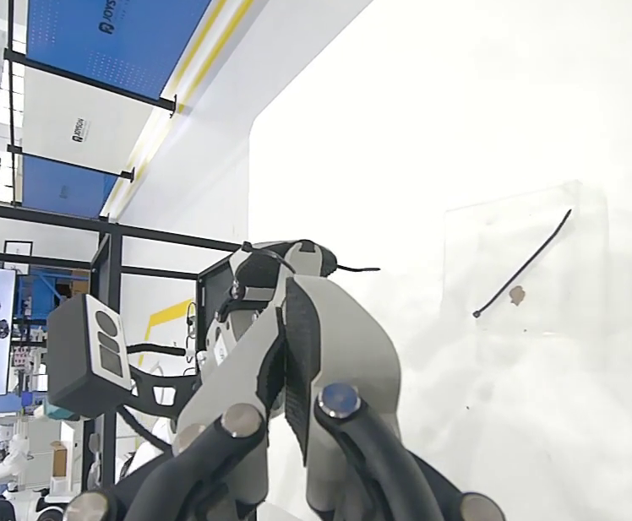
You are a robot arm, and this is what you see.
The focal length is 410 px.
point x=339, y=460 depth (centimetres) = 7.9
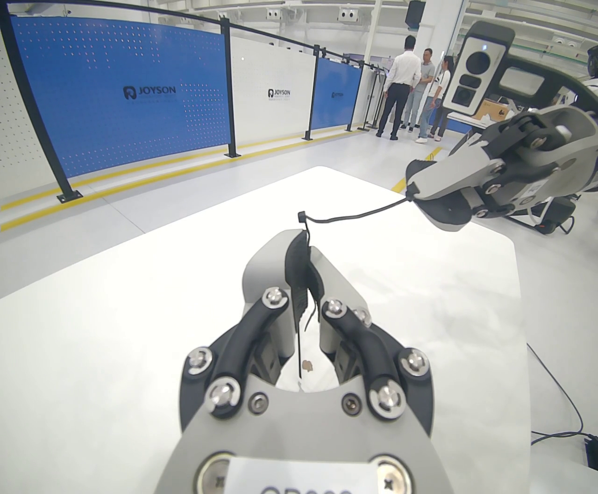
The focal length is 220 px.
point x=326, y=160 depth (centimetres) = 278.3
